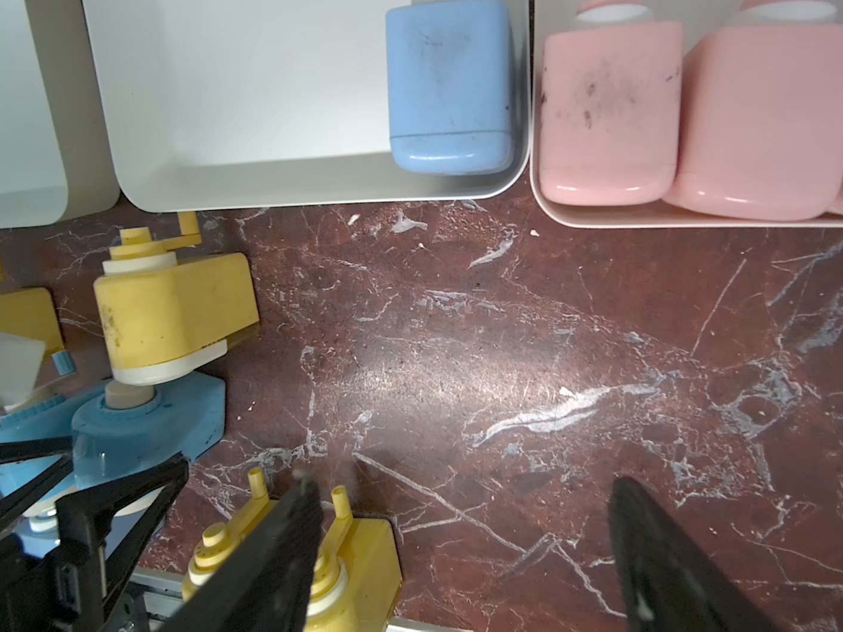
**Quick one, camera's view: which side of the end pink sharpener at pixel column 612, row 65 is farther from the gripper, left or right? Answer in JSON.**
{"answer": "right"}

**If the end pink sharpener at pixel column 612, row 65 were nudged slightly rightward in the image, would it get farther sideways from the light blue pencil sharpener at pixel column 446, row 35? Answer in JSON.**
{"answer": "yes"}

